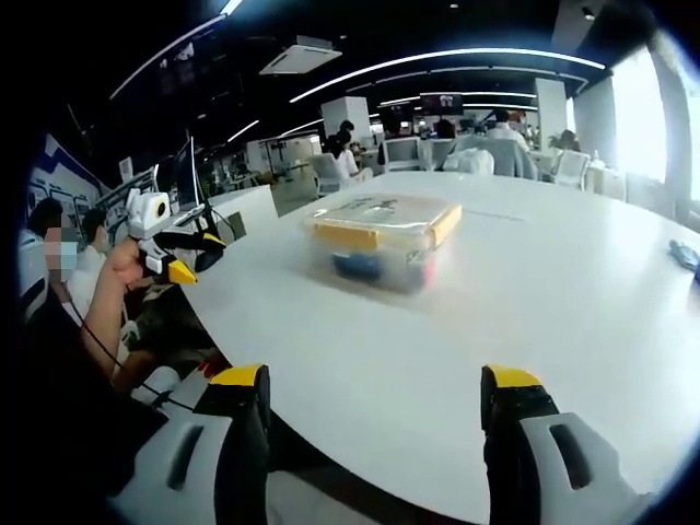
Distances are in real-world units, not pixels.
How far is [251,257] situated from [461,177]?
907 mm

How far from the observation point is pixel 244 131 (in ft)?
13.890

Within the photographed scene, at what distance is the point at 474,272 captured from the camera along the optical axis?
1.077 feet

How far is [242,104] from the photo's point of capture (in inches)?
136.71

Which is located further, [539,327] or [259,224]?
[259,224]

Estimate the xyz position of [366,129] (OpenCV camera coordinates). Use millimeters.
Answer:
(-130, -3080, 4535)

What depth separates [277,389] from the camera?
20.1 cm

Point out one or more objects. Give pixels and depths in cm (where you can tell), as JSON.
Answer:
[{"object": "monitor", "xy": [178, 175]}, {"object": "large white oval meeting table", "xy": [525, 317], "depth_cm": 23.3}]

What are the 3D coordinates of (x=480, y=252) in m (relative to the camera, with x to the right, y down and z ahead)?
(0.190, -0.027, 0.377)

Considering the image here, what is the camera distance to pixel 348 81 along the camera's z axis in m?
3.831

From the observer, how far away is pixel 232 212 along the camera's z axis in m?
1.780

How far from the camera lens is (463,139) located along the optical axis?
51.60 inches

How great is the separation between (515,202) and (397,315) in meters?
0.558

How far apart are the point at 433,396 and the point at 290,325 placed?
19.9cm

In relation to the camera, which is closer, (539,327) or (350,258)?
(539,327)

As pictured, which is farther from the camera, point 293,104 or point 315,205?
point 293,104

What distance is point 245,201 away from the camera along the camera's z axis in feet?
6.082

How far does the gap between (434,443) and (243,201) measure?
2.231 metres
